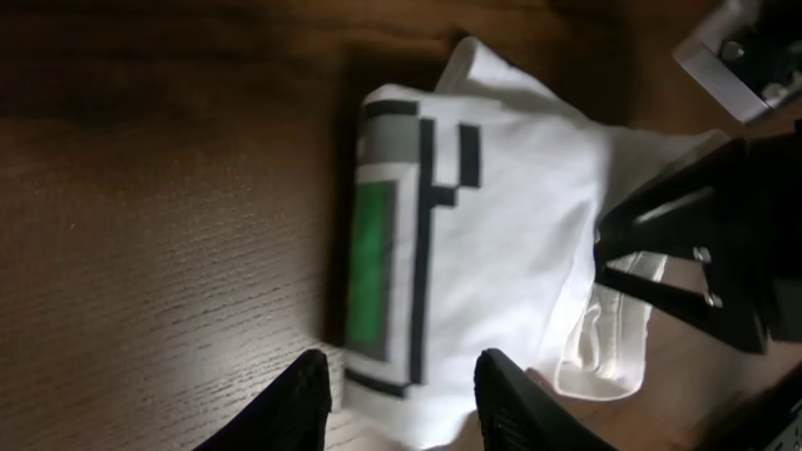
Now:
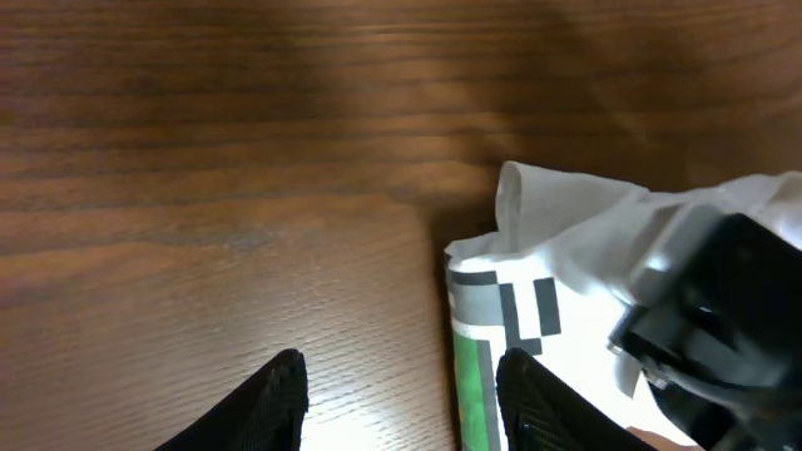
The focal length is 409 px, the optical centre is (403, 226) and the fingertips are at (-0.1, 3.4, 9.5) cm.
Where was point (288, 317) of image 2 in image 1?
[169, 213]
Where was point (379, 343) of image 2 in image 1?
[285, 242]
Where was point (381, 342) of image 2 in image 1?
[288, 241]
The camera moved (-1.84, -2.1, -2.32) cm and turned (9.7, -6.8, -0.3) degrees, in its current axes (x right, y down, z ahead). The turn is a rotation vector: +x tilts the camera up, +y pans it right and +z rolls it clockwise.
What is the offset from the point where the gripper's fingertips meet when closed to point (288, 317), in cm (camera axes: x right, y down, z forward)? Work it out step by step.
Same point in image 1: (169, 213)
Lens distortion: small
Corrected for the turn = (169, 213) rotated by (-9.7, 6.8, 0.3) degrees = (228, 280)
Shift in x = 228 - 288 = -60 px
Pixels from centre = 228 - 403 = -175 px
Depth = (focal length * move right - pixels from centre * move ahead) / shift = (409 * (-1.84) - (-175) * (-2.32)) / (-60) = (-752.56 - 406) / (-60) = -1158.56 / (-60) = 19.3 cm
Right of the camera = (x - centre x) * depth / focal length = (288 - 403) * 19.3 / 409 = -5.4 cm
Down from the camera = (y - centre y) * depth / focal length = (317 - 226) * 19.3 / 409 = 4.3 cm
Offset = (right, down, depth) - fingertips = (-5.4, 4.3, 19.3) - (-0.1, 3.4, 9.5) = (-5.3, 0.9, 9.8) cm
If I closed now, would that point be between the fingertips? no
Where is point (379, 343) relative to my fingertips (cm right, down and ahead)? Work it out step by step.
Same point in image 1: (285, 242)
Lens distortion: small
Corrected for the turn = (285, 242) rotated by (-9.7, 6.8, 0.3) degrees = (334, 311)
Shift in x = 334 - 379 = -45 px
Pixels from centre = 334 - 403 = -69 px
Depth = (focal length * move right - pixels from centre * move ahead) / shift = (409 * (-1.84) - (-69) * (-2.32)) / (-45) = (-752.56 - 160.08) / (-45) = -912.64 / (-45) = 20.3 cm
Right of the camera = (x - centre x) * depth / focal length = (379 - 403) * 20.3 / 409 = -1.2 cm
Down from the camera = (y - centre y) * depth / focal length = (343 - 226) * 20.3 / 409 = 5.8 cm
Offset = (right, down, depth) - fingertips = (-1.2, 5.8, 20.3) - (-0.1, 3.4, 9.5) = (-1.1, 2.4, 10.8) cm
If I closed now, would that point be between the fingertips? no
